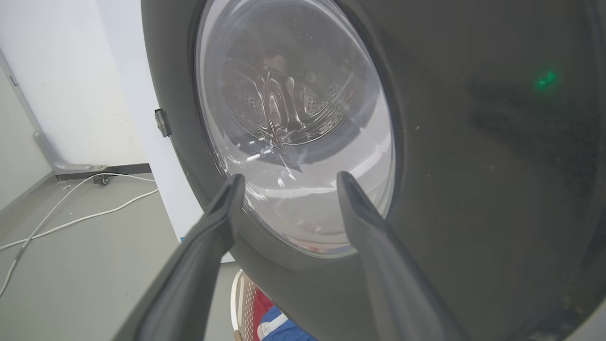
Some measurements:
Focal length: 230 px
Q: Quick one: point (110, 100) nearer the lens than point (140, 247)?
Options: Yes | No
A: No
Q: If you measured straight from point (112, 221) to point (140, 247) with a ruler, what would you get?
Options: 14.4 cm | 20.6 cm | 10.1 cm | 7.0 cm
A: 20.6 cm
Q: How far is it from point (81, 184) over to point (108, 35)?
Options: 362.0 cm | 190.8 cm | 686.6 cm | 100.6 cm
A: 100.6 cm
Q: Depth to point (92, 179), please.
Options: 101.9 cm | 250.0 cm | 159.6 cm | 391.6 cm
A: 101.9 cm
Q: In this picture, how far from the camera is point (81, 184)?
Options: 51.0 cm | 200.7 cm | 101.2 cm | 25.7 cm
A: 101.2 cm
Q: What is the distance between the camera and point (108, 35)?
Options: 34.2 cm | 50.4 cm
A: 34.2 cm
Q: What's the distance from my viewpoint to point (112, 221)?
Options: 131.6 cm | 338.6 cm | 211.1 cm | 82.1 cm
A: 82.1 cm
